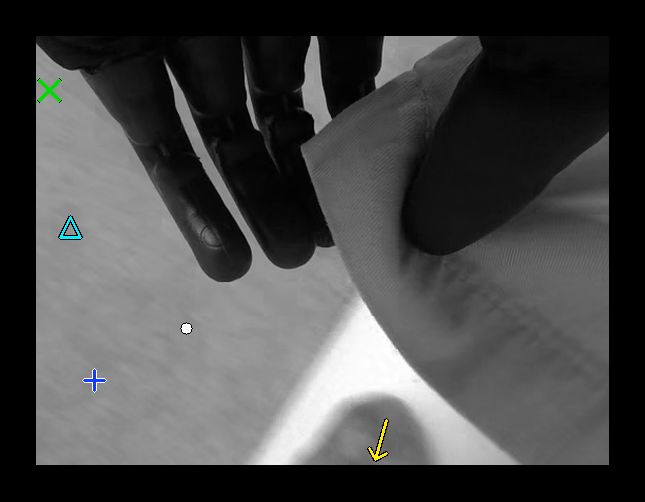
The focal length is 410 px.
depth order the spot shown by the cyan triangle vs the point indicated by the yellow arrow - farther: the spot shown by the cyan triangle
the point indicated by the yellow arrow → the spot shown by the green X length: 58.7 cm
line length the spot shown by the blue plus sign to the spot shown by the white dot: 13.1 cm
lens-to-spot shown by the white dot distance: 58.3 cm
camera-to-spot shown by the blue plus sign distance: 54.0 cm
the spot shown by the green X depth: 54.4 cm
